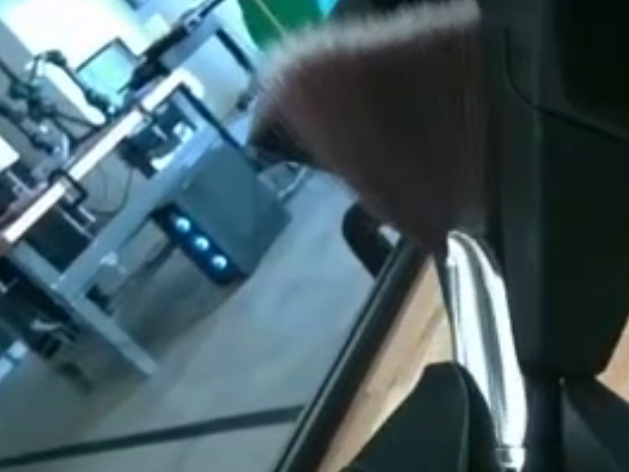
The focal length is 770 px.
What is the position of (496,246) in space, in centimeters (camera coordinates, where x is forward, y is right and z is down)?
(11.4, 2.8, 0.2)

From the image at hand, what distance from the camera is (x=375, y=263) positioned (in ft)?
2.16

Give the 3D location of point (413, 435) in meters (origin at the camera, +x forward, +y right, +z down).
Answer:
(0.082, 0.011, 0.021)

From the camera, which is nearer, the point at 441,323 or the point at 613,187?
the point at 613,187

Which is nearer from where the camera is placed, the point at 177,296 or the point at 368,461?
the point at 368,461

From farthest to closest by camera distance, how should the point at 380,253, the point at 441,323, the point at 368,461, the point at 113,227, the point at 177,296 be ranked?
the point at 177,296, the point at 113,227, the point at 380,253, the point at 441,323, the point at 368,461

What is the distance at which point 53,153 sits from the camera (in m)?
3.91

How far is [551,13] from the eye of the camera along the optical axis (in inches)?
4.52

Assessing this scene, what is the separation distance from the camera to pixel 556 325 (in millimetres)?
104

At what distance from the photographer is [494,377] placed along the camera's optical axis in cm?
10.0

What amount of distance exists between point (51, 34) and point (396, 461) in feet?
15.03

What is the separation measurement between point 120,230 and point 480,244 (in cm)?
358.4

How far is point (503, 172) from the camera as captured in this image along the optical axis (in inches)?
4.55

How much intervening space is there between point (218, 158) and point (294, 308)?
107.1 centimetres

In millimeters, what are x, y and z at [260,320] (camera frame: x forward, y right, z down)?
(3107, -197, 335)

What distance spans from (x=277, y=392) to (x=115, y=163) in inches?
69.01

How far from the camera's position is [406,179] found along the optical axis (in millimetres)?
122

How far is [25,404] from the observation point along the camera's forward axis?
4510 millimetres

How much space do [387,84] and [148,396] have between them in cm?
334.5

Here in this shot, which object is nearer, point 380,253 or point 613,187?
point 613,187

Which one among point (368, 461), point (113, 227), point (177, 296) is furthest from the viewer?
point (177, 296)

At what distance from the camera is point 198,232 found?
3.62 metres
